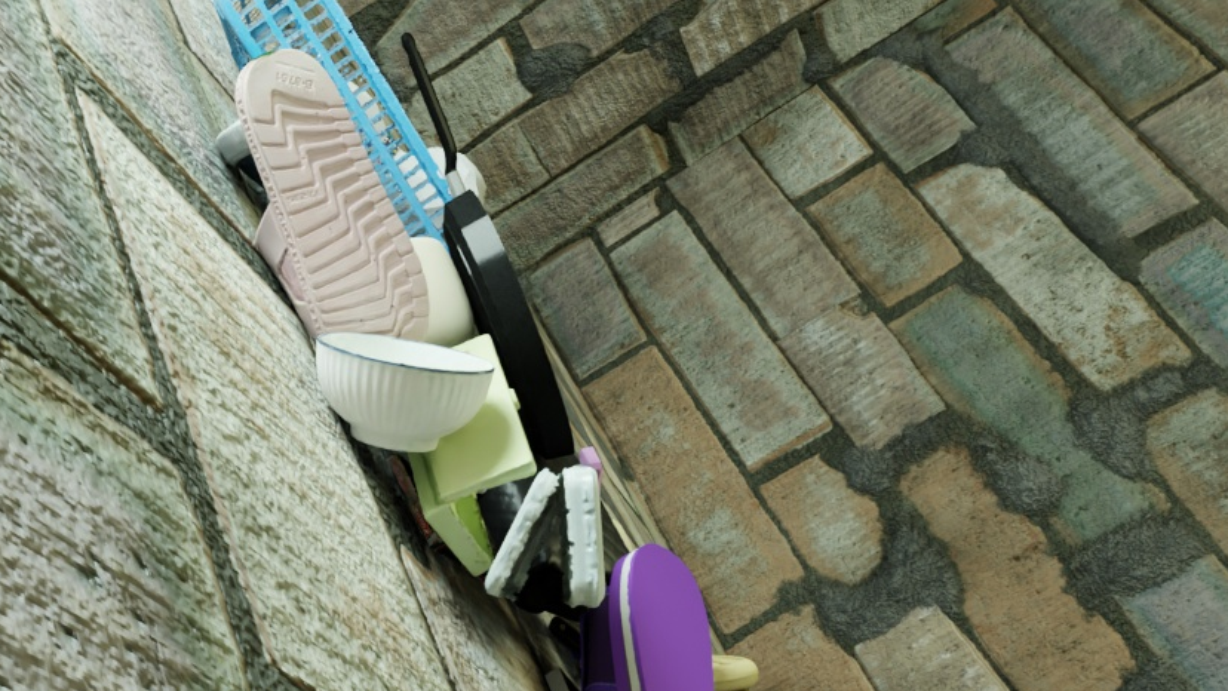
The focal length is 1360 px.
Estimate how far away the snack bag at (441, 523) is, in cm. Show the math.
Edge pixels: (390, 464), (493, 551)
Real size across the view ≈ 9.9 cm
Size in pixels = √((493 − 390)² + (551 − 464)²) = 135 px
Distance = focal length × real size ÷ size in pixels = 1360 × 9.9 ÷ 135 = 99.7 cm
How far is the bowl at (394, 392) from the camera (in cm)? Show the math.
Edge pixels: (315, 365), (488, 393)
Real size across the view ≈ 11.6 cm
Size in pixels = √((488 − 315)² + (393 − 365)²) = 175 px
Distance = focal length × real size ÷ size in pixels = 1360 × 11.6 ÷ 175 = 90.1 cm
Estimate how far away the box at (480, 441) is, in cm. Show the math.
Edge pixels: (488, 335), (477, 575)
Real size across the view ≈ 17.1 cm
Size in pixels = √((488 − 477)² + (575 − 335)²) = 240 px
Distance = focal length × real size ÷ size in pixels = 1360 × 17.1 ÷ 240 = 96.9 cm
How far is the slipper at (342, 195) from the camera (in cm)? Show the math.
Edge pixels: (259, 55), (392, 336)
Real size across the view ≈ 22.0 cm
Size in pixels = √((392 − 259)² + (336 − 55)²) = 311 px
Distance = focal length × real size ÷ size in pixels = 1360 × 22.0 ÷ 311 = 96.2 cm
